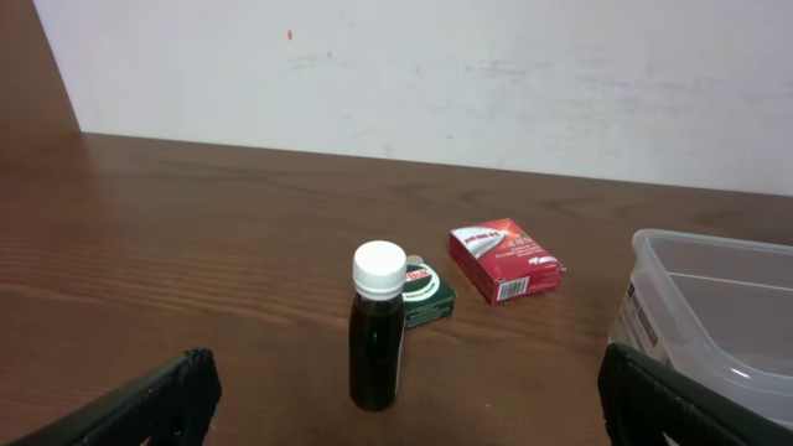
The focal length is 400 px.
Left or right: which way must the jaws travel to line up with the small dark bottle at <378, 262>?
left
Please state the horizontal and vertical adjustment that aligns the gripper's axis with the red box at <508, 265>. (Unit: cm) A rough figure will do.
10 centimetres right, then 12 centimetres down
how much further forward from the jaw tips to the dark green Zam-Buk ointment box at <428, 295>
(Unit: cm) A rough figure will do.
19 centimetres
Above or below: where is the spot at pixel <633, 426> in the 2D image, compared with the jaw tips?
below
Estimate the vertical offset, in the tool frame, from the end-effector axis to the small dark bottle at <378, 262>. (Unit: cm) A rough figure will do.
4 centimetres down
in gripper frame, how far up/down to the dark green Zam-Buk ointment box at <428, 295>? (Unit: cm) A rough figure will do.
12 centimetres down
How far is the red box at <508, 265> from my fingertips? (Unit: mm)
275 millimetres
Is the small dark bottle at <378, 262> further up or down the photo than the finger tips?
up
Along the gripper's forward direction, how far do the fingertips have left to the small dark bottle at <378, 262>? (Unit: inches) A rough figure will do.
4 inches
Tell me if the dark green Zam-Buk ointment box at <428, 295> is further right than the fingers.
yep
